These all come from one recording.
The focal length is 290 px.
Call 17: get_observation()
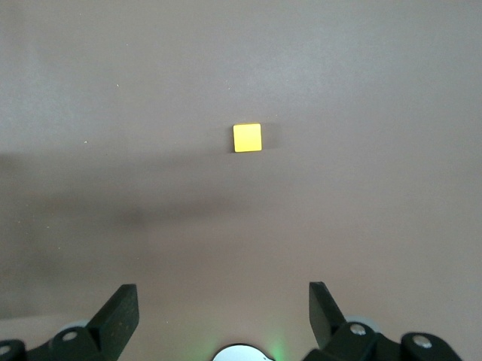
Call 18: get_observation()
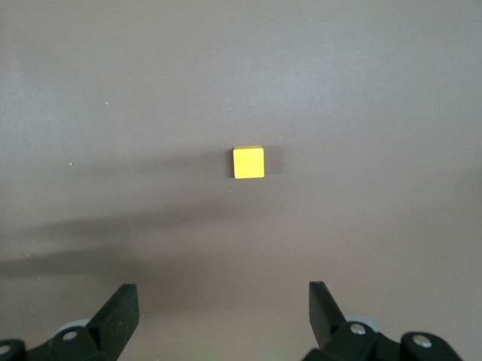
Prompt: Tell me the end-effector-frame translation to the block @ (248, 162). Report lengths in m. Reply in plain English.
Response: The fingertips need to go 0.025 metres right, 0.054 metres up and 0.351 metres forward.

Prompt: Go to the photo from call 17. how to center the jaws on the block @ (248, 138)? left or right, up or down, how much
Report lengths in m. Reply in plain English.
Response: Shift 0.025 metres right and 0.095 metres up.

